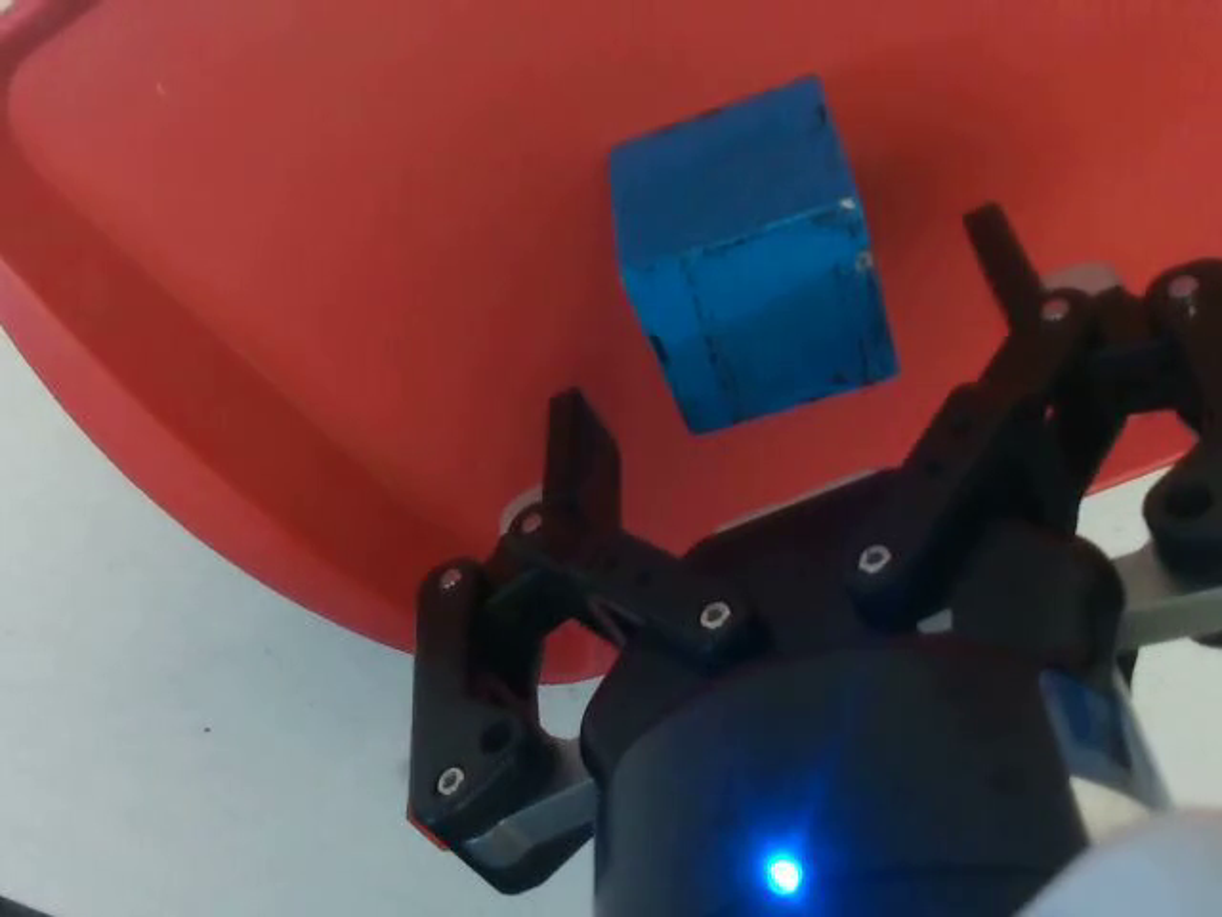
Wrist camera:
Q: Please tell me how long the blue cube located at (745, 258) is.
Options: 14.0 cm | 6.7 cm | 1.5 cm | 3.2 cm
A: 6.7 cm
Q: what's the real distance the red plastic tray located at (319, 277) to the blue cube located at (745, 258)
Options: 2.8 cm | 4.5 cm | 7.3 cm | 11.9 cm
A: 11.9 cm
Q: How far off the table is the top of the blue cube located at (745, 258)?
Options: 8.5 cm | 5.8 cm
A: 5.8 cm
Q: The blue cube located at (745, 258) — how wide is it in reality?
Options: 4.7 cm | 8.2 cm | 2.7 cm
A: 4.7 cm
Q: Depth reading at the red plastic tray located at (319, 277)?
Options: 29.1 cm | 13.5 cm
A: 29.1 cm
